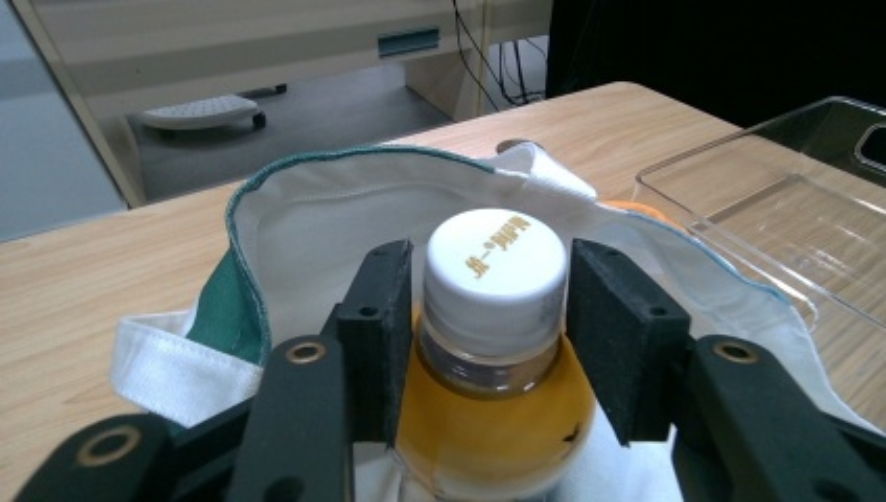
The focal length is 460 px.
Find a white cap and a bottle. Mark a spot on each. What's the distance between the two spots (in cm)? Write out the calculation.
White cap: at (496, 254), depth ≈ 9.1 cm
Bottle: at (496, 408), depth ≈ 9.1 cm
Offset in the image plane ≈ 3.1 cm
Depth offset = 9.1 - 9.1 = 0.0 cm
Straight-line distance = sqrt(offset in the image plane^2 + depth offset^2) = sqrt(3.1^2 + 0.0^2) = 3.1 cm
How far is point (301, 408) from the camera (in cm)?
5.7
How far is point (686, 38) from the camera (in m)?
1.319
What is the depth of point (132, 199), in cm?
125.6
